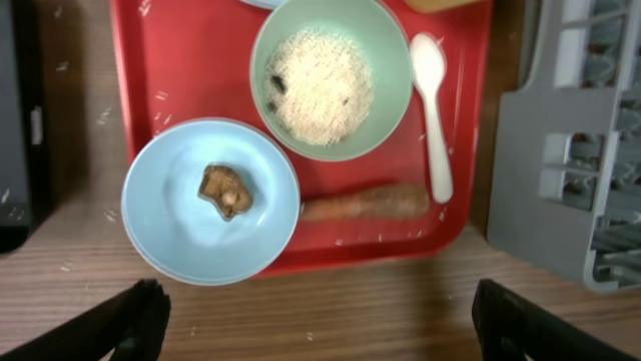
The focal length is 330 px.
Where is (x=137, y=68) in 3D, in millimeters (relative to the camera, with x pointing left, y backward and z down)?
(134, -237, -83)

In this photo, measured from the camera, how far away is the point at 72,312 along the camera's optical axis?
0.265 m

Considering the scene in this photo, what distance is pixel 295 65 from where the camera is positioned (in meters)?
0.254

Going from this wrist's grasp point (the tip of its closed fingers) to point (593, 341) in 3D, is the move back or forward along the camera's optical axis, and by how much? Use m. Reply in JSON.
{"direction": "back", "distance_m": 0.034}

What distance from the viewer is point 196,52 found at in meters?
0.247

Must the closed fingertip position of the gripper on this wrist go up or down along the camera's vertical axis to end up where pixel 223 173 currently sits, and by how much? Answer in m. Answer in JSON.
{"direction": "up", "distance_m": 0.040}

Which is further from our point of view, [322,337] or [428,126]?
[322,337]

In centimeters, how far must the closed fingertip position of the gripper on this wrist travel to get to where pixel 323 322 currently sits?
25.4

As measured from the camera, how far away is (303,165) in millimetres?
285

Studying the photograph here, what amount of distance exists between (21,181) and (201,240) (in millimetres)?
128

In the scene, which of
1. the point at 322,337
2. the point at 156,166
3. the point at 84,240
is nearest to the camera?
the point at 156,166

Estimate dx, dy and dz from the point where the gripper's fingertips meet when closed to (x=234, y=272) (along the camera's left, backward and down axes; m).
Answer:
(0.063, -0.148, 0.034)

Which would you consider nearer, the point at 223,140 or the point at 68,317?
the point at 223,140

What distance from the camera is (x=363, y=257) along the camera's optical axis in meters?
0.304

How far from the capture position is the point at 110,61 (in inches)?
9.31

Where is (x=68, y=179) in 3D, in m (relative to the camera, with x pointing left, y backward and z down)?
(0.192, -0.245, -0.001)

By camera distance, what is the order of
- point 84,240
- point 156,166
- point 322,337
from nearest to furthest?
point 156,166 → point 84,240 → point 322,337

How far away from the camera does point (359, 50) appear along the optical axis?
26.6 centimetres

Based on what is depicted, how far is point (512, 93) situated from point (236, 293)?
0.321 metres

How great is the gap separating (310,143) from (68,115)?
18.0 centimetres

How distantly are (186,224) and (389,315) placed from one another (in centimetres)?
22.6

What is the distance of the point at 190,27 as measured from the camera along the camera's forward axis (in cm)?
24.2

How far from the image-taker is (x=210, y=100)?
256 millimetres

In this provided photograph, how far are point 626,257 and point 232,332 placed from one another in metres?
0.353

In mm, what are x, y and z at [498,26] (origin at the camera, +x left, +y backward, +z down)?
(-170, -307, -148)

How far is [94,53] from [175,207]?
0.411ft

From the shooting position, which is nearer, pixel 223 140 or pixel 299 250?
pixel 223 140
